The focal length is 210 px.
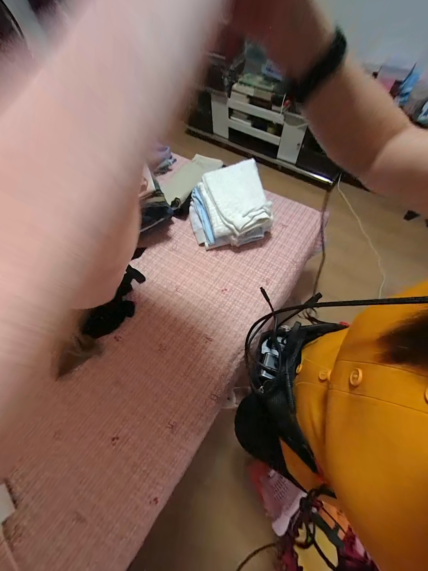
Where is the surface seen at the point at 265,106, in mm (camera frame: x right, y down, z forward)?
(397, -1372, 1616)

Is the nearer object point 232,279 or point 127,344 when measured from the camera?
point 127,344

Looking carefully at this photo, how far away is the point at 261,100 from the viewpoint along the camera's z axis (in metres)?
1.609

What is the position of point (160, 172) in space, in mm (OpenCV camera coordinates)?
(-295, -627, 1167)

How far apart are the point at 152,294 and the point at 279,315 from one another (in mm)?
530

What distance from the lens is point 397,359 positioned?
0.187 m

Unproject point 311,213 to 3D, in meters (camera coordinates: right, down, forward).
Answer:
(0.468, -0.347, 1.011)

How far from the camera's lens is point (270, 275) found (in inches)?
34.75

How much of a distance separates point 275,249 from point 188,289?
420mm

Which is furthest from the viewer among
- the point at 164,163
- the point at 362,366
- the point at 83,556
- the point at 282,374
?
the point at 164,163

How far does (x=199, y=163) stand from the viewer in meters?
1.154

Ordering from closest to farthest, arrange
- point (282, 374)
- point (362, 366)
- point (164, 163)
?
1. point (362, 366)
2. point (282, 374)
3. point (164, 163)

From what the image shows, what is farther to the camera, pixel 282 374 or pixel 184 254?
pixel 184 254

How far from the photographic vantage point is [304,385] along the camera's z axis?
0.339 meters

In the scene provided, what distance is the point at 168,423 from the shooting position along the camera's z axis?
2.223 feet

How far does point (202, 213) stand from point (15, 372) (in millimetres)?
947

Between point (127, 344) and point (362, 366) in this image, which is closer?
point (362, 366)

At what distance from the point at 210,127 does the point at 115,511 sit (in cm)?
258.2

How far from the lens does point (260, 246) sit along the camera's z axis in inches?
38.30

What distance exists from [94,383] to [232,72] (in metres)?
1.999

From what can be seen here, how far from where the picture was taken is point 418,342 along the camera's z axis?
0.585ft

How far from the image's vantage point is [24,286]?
0.772 meters

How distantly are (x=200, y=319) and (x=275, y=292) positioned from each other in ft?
1.053
